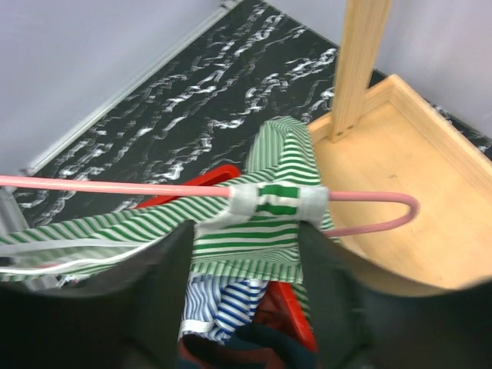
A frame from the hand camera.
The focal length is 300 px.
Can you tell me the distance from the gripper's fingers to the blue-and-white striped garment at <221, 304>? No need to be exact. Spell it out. nine inches
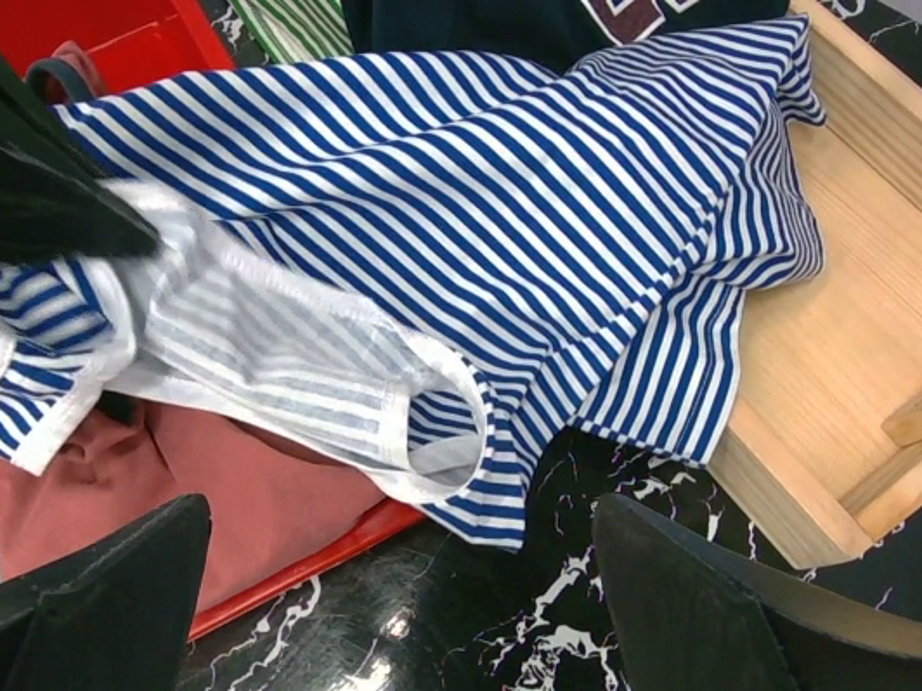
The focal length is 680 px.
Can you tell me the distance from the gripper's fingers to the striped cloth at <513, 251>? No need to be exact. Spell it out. eight inches
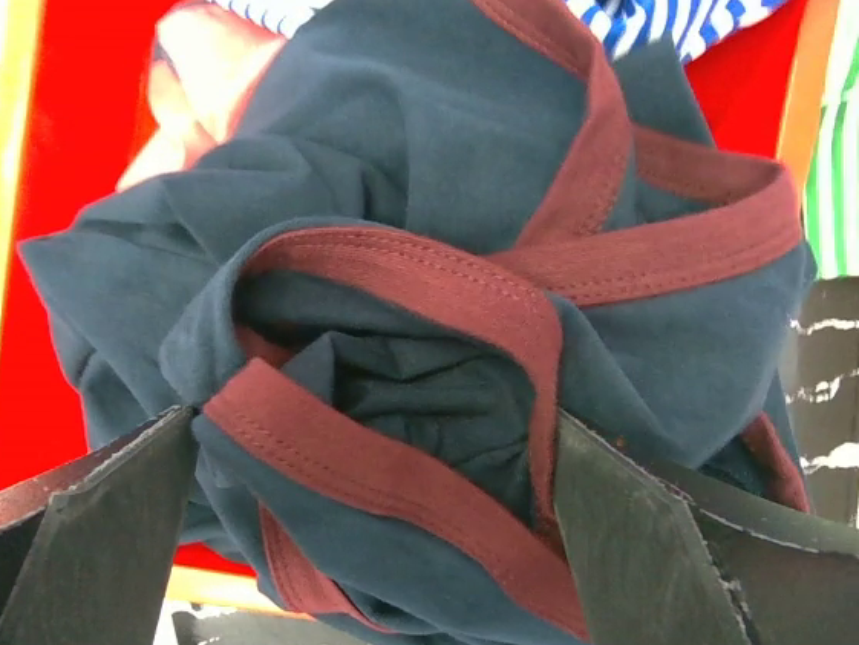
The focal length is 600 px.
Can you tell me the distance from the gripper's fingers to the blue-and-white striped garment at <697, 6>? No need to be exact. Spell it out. six inches
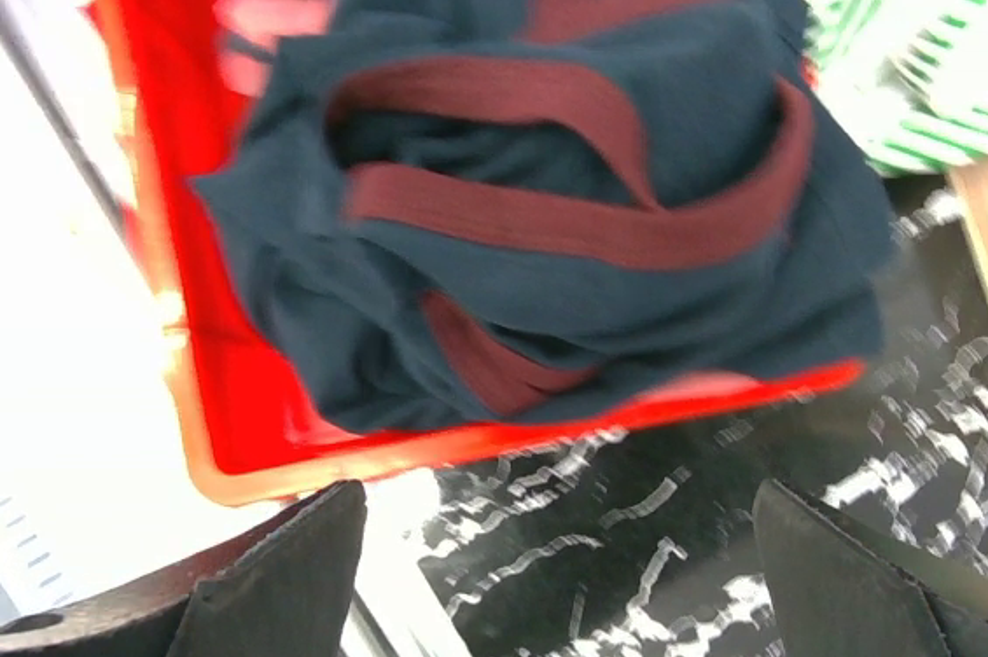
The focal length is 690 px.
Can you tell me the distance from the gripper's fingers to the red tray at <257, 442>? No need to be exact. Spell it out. eight inches
